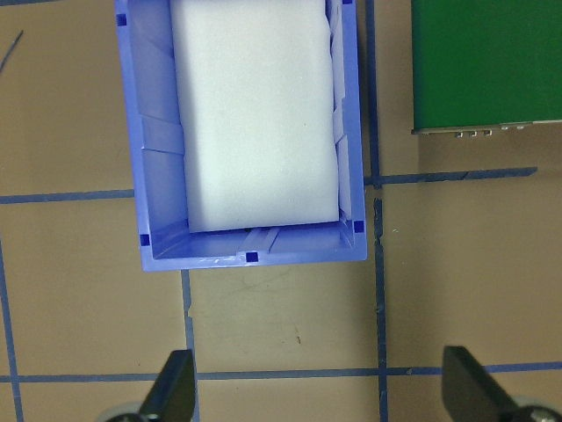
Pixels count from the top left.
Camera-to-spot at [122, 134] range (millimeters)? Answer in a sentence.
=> From where the picture was taken, the spot at [122, 134] is about 488 mm away.
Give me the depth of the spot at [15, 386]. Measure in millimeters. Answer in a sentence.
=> The spot at [15, 386] lies at roughly 537 mm from the camera.
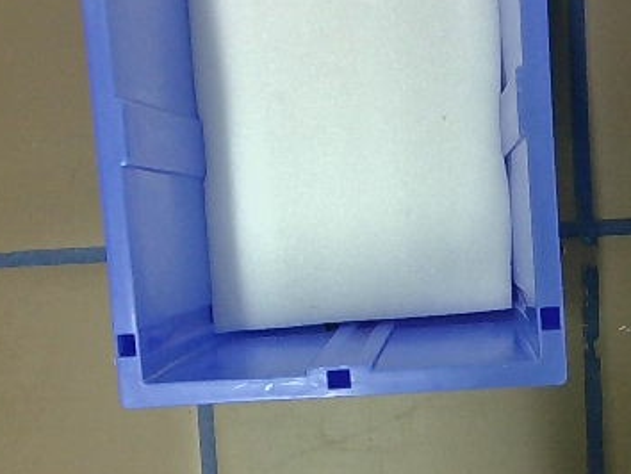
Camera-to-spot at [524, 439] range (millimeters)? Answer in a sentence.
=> From where the picture was taken, the spot at [524, 439] is about 482 mm away.
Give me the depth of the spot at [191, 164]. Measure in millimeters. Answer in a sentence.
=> The spot at [191, 164] lies at roughly 450 mm from the camera.
